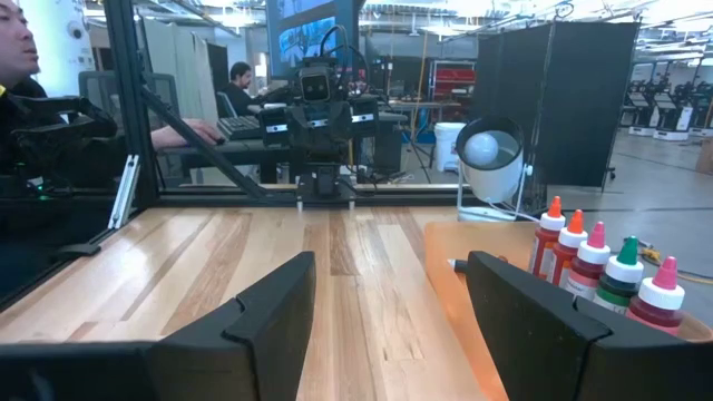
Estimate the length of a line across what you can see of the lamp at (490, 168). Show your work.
Real size ≈ 12.8 cm
Edges: (459, 169), (532, 168)
Size in pixels = sqrt((532 - 459)^2 + (169 - 168)^2) = 73 px
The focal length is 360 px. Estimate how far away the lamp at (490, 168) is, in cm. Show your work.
Depth = focal length * real size / size in pixels = 360 * 12.8 / 73 = 63.1 cm
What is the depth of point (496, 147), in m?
0.63
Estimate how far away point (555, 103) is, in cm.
347.3
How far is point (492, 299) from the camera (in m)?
0.09
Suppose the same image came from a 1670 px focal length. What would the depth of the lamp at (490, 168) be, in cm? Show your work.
Depth = focal length * real size / size in pixels = 1670 * 12.8 / 73 = 292.8 cm
